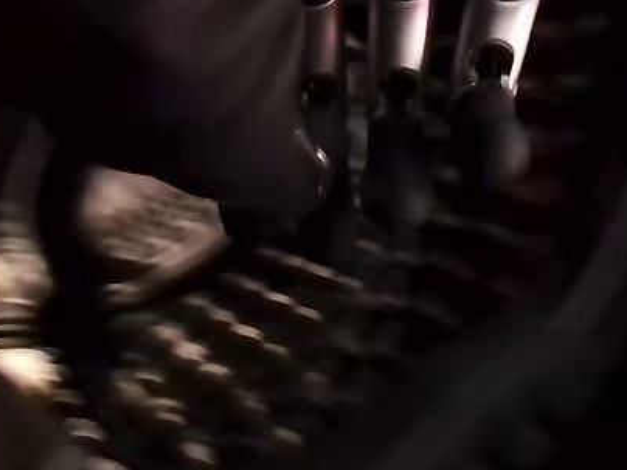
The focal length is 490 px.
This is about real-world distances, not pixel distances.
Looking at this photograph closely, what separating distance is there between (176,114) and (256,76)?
1.3cm

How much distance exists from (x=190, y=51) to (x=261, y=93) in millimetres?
14

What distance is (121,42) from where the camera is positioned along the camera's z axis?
0.190ft

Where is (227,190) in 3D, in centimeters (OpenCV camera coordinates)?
(-1.5, -0.8, 8.8)

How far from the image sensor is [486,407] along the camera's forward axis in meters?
0.094

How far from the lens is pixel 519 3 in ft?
0.276

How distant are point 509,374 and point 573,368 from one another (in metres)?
0.012

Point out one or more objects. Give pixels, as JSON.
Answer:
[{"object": "perforated drum wall", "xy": [244, 323]}]

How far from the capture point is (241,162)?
8.3cm

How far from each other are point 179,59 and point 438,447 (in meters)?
0.079

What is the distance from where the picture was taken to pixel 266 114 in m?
0.077

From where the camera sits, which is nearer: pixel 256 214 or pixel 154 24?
pixel 154 24

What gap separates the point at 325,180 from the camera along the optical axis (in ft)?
0.365

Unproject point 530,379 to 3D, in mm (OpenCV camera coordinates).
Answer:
(42, 28, 96)

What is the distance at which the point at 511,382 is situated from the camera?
0.096 meters

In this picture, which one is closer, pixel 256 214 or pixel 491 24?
pixel 491 24

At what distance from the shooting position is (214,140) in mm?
76
